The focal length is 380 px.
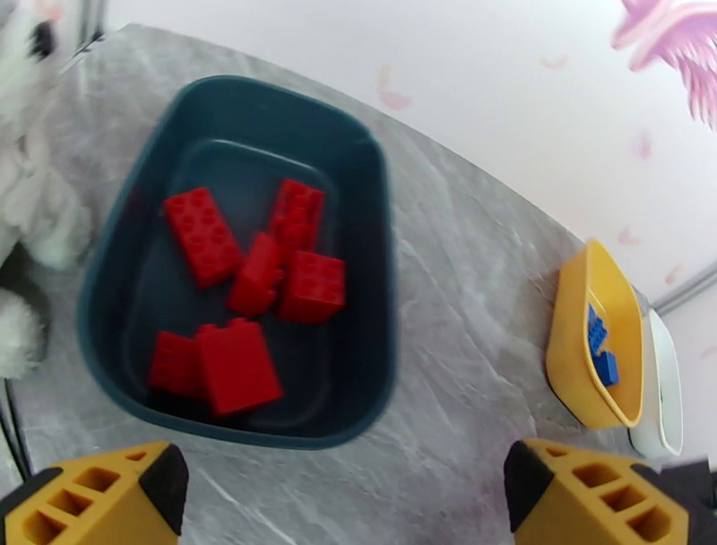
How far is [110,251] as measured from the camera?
15.9 centimetres

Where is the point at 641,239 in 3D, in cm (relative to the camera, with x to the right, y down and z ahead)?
(53.6, -7.6, 51.8)

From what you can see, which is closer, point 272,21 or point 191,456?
point 191,456

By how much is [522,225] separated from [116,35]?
0.576 m

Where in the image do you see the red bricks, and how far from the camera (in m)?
(312, 285), 0.226 m

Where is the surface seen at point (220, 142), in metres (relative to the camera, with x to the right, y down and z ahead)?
(-0.105, -0.114, 0.284)

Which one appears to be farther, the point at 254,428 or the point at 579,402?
the point at 579,402

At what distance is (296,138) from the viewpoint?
295 mm

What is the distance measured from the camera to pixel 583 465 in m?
0.067

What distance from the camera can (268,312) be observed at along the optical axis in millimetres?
244

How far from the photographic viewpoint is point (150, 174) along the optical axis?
200 millimetres

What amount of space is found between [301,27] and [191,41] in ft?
0.438

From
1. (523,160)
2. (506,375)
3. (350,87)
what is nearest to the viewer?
(506,375)

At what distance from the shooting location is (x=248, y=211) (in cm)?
27.3

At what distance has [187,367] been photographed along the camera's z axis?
0.185 metres

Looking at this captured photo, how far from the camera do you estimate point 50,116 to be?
225 mm

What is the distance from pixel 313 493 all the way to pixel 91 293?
17.0cm

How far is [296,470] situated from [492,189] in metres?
0.415
